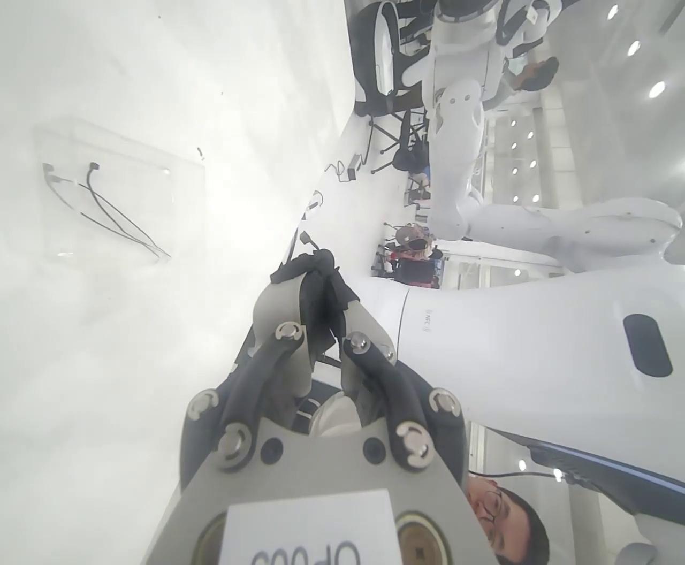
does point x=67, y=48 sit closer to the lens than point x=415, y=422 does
No.
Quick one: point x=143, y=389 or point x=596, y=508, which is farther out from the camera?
Point x=596, y=508.
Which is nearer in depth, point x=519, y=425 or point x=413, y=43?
Point x=519, y=425.
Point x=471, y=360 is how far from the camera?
341 mm.
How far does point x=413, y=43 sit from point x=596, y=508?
4874 mm.
